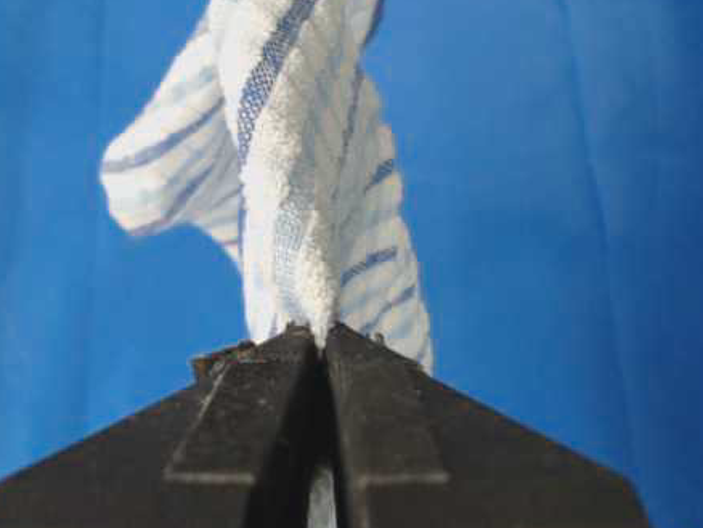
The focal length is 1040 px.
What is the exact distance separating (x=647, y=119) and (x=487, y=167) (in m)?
0.092

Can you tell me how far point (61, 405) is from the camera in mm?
501

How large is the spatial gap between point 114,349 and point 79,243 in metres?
0.063

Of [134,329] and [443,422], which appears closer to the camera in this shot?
[443,422]

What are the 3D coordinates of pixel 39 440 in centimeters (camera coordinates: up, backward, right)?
(-8.4, -49.2, -14.9)

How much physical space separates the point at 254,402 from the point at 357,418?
0.037ft

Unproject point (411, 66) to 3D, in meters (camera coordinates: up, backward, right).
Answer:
(0.106, -0.568, 0.032)

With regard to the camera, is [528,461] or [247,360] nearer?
[528,461]

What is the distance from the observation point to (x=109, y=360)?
513 millimetres

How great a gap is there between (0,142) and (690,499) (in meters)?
0.393

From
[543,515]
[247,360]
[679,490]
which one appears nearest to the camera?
[543,515]

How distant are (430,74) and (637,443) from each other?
0.727ft

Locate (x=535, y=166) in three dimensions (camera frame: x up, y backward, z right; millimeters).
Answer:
(50, -542, 95)

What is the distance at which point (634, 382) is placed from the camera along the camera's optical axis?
1.619 feet

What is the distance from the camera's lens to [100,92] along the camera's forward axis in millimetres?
569

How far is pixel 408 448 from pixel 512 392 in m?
0.399

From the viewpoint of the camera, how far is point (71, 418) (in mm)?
498

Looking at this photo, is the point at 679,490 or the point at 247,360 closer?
the point at 247,360

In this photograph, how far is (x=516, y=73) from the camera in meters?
0.566

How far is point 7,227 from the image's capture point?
1.770ft

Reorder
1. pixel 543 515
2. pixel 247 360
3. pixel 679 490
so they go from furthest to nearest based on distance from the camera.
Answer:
pixel 679 490 → pixel 247 360 → pixel 543 515

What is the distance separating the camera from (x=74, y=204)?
0.548 metres

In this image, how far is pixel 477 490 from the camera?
0.086m
